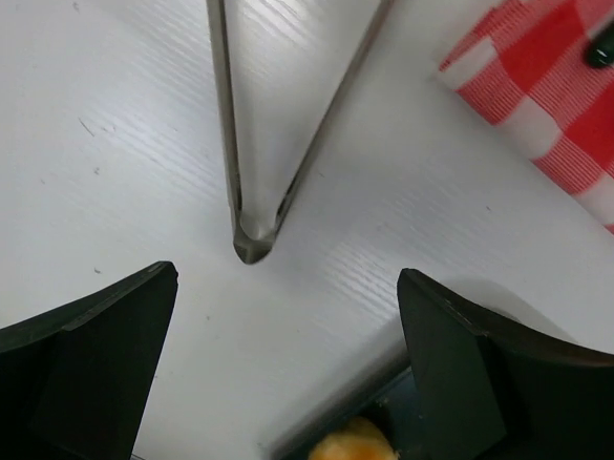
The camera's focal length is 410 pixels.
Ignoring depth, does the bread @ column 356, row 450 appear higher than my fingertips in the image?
No.
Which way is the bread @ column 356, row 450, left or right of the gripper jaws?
Looks like right.
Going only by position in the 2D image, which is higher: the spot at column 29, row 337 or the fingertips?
The fingertips are higher in the 2D image.
